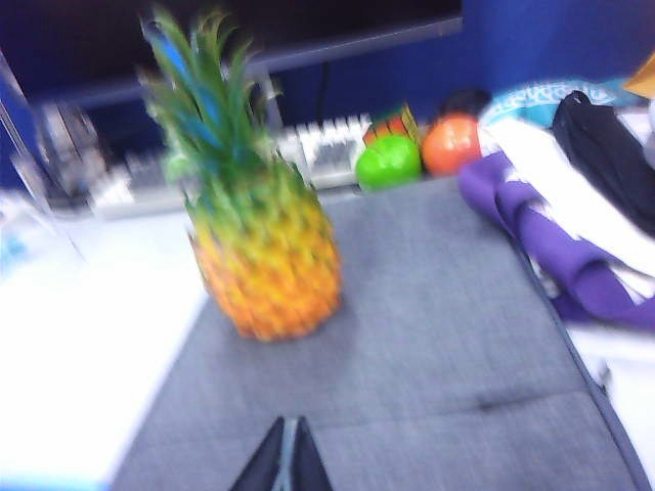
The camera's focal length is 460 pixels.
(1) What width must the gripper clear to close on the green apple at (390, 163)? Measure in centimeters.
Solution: 7.4 centimeters
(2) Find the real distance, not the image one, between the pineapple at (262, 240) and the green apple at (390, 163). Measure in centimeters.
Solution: 26.9 centimeters
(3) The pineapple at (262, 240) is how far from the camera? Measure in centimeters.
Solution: 30.0 centimeters
